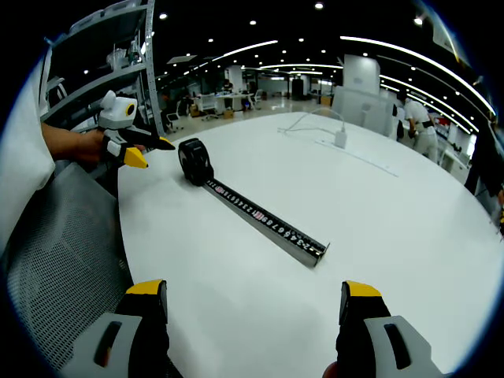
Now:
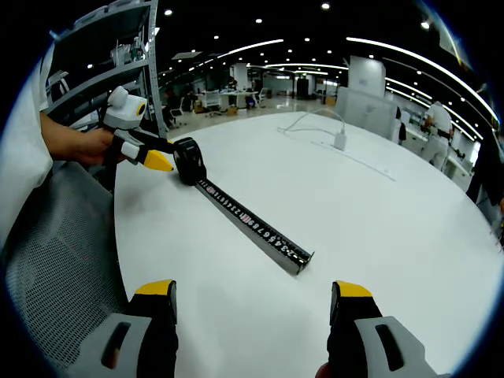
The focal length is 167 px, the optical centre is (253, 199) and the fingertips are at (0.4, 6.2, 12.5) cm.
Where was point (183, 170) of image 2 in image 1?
[189, 171]
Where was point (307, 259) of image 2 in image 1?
[323, 251]
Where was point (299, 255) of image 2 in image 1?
[315, 248]
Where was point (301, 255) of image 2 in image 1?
[317, 248]
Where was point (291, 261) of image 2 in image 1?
[308, 253]
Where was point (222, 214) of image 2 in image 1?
[233, 212]
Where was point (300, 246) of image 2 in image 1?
[315, 240]
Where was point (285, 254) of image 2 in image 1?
[301, 248]
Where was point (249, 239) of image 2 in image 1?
[263, 235]
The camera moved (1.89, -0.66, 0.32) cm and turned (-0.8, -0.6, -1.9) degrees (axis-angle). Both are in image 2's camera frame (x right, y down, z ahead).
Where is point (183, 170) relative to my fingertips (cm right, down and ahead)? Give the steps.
In image 1: (189, 171)
Lens distortion: small
Corrected for the turn = (189, 171) rotated by (0.8, 0.6, 1.9) degrees = (192, 167)
Disparity in x = 192 − 183 = 9 px, too small to triangulate
Depth by eye ≈ 31.2 cm
Right of the camera ≈ -14.0 cm
Down from the camera ≈ -5.9 cm
Offset = (right, down, depth) − fingertips = (-14.0, -5.9, 31.2) − (0.4, 6.2, 12.5) = (-14.4, -12.1, 18.7) cm
Is that point where the fingertips would close? no
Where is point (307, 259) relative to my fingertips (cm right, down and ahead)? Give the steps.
In image 1: (323, 251)
Lens distortion: too large to triangulate
Depth by eye ≈ 16.6 cm
Right of the camera ≈ 5.8 cm
Down from the camera ≈ 6.5 cm
Offset = (right, down, depth) − fingertips = (5.8, 6.5, 16.6) − (0.4, 6.2, 12.5) = (5.4, 0.3, 4.1) cm
Is that point where the fingertips would close? no
